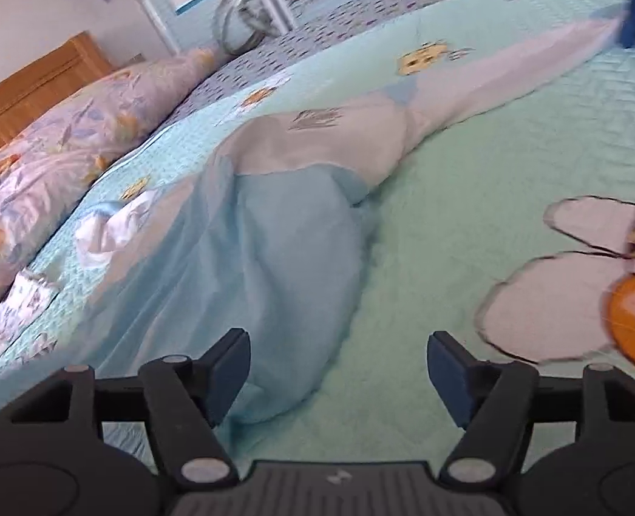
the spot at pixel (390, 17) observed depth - 89.3 cm
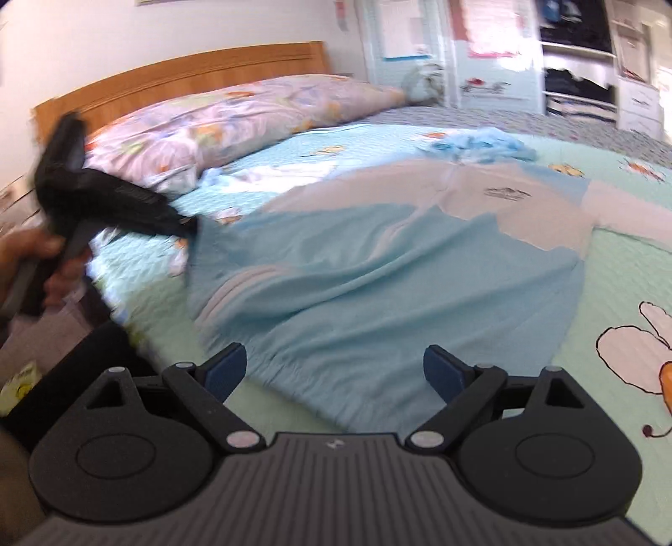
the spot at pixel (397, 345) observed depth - 19.6 cm
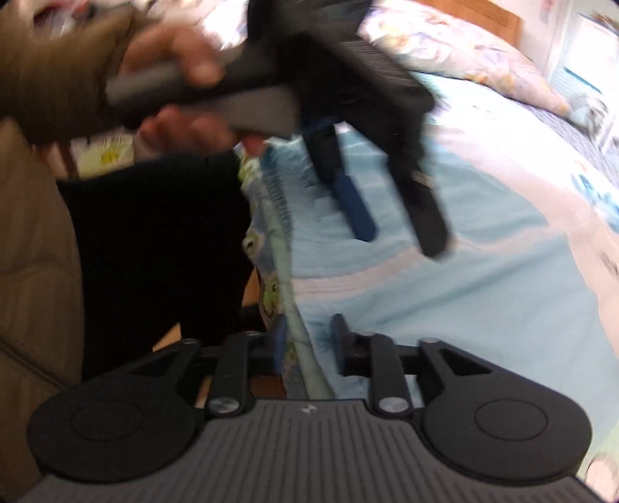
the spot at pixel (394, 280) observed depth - 16.6 cm
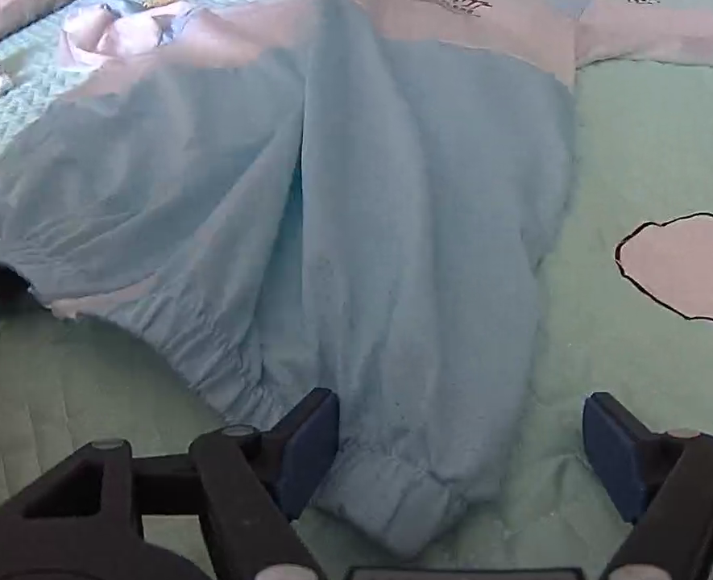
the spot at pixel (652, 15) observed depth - 38.5 cm
